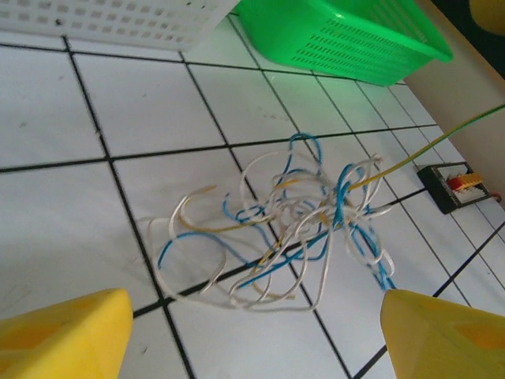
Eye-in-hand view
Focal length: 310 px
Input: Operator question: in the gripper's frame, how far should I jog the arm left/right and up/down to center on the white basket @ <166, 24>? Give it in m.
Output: left 0.072 metres, up 0.082 metres
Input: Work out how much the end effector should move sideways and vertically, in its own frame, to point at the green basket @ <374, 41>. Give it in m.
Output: right 0.148 metres, up 0.068 metres
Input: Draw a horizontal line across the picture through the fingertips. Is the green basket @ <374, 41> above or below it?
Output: above
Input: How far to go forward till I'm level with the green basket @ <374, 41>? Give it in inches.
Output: 14.0 inches
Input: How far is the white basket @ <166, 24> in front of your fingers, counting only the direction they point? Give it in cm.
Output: 21.7 centimetres
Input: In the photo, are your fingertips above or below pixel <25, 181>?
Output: below
